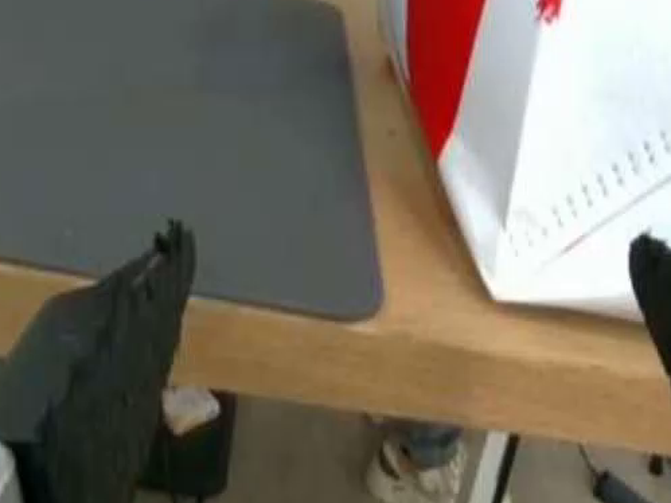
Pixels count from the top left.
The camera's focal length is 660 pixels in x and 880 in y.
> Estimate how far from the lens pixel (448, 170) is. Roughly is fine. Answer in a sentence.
Pixel (448, 170) sits about 22 cm away.
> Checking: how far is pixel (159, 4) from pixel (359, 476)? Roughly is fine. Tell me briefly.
99 cm or so.
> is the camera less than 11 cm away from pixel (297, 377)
No.
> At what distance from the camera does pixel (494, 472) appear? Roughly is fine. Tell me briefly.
About 97 cm from the camera.
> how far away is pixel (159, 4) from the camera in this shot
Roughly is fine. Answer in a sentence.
I'd say 42 cm.
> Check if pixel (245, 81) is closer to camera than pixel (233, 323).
No.
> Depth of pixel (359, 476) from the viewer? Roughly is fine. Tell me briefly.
Close to 128 cm.
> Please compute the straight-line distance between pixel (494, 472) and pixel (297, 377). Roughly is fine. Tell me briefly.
approx 85 cm
